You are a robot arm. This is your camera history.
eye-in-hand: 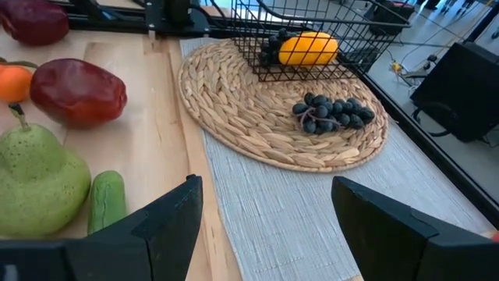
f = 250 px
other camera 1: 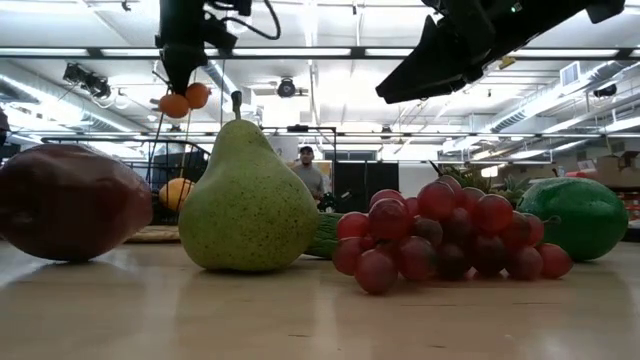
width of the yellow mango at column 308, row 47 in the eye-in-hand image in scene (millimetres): 57
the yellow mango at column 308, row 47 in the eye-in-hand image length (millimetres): 106
